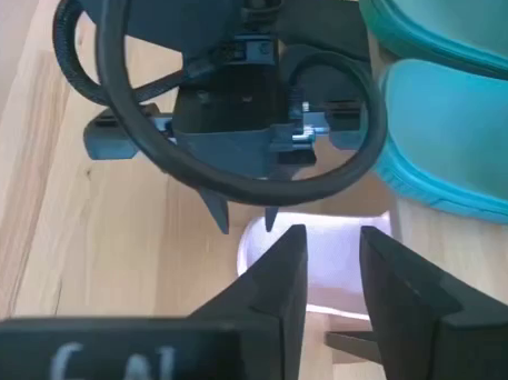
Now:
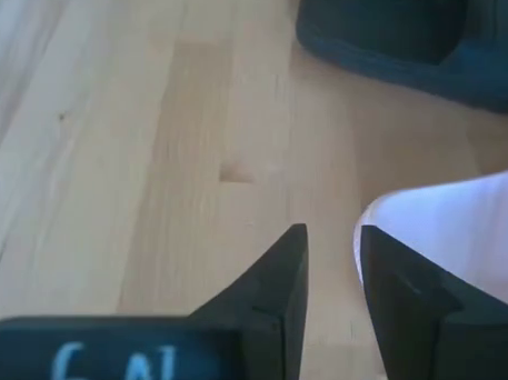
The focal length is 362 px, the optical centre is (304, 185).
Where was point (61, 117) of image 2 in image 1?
[88, 172]
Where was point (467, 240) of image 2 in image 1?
hidden
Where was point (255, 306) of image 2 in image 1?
on the gripper
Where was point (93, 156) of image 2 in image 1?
[119, 208]
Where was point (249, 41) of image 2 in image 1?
hidden
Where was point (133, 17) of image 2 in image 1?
[136, 75]
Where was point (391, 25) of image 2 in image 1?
[350, 91]
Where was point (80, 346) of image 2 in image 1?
on the gripper
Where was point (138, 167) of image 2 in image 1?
[155, 217]
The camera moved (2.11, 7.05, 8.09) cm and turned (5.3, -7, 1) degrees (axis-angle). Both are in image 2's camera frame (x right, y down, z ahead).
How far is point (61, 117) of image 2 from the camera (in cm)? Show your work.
Same point in image 1: (88, 172)
Lens distortion: small
Corrected for the turn = (88, 172) rotated by (-5.3, 7, -1) degrees = (144, 209)
Shift in y = 209 - 117 = 92 px
Pixels from centre = 209 - 185 = 24 px
Depth = (focal length · move down - pixels from centre · move ahead) / shift = (362 · 7.05 - 24 · 8.09) / 92 = (2552.1 - 194.16) / 92 = 2357.94 / 92 = 25.6 cm
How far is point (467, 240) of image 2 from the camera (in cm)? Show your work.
Same point in image 1: hidden, so can't triangulate
Depth ≈ 22.1 cm
